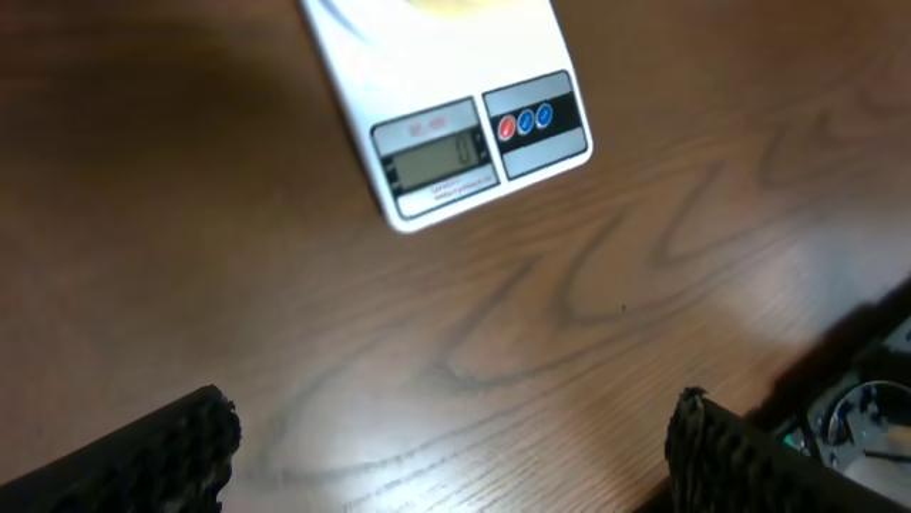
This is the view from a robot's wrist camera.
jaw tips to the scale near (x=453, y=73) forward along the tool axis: 9 inches
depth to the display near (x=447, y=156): 11 inches
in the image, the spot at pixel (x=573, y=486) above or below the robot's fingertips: below
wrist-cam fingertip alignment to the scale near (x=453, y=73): 0 inches to the left, 2 inches up
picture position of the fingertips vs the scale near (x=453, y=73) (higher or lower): lower
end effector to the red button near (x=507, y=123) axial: 9 inches
